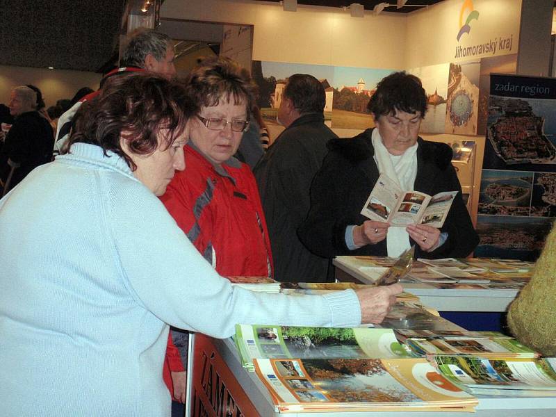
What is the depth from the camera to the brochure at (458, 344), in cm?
170.1
